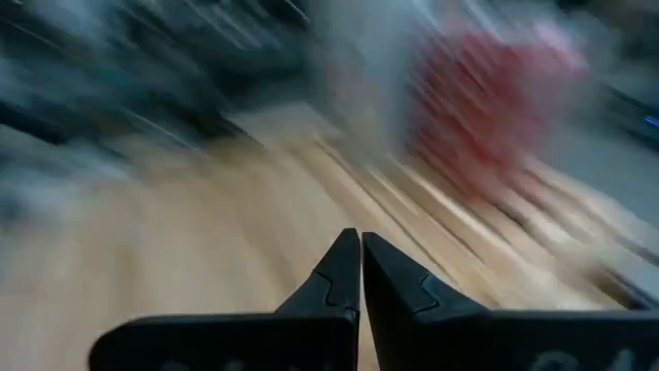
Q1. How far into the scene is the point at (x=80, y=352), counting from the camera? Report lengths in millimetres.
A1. approximately 171 mm

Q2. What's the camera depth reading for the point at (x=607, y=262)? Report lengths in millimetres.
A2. approximately 212 mm

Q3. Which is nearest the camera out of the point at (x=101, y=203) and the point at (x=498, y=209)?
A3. the point at (x=498, y=209)

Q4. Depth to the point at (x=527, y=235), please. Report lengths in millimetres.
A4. approximately 226 mm

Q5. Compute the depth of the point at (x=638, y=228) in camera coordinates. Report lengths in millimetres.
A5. approximately 225 mm

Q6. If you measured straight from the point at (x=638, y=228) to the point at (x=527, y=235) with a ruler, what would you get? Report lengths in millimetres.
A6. approximately 76 mm

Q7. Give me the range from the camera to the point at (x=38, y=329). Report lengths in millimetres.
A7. approximately 184 mm

